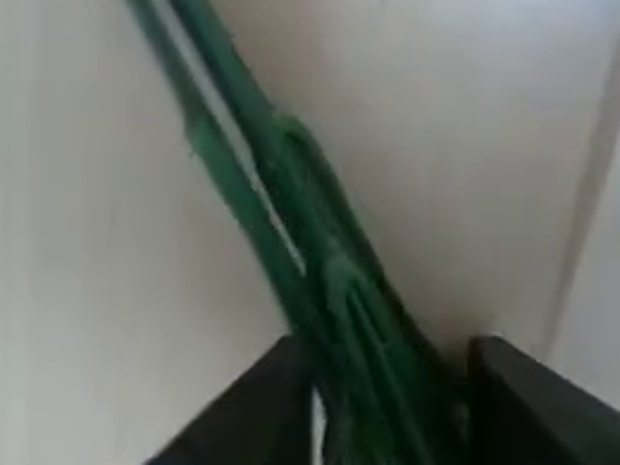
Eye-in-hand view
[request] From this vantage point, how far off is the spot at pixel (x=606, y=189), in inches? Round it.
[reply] Roughly 4 in from the viewpoint.
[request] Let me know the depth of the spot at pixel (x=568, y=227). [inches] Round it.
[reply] The camera is 4 in from the spot at pixel (x=568, y=227).
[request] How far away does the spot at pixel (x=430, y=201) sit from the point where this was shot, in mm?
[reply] That's 94 mm.
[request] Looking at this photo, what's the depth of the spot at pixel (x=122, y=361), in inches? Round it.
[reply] Close to 4 in.
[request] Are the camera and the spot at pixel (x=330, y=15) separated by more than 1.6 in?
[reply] yes
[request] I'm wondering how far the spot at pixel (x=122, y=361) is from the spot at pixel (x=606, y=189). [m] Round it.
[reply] About 0.07 m apart.
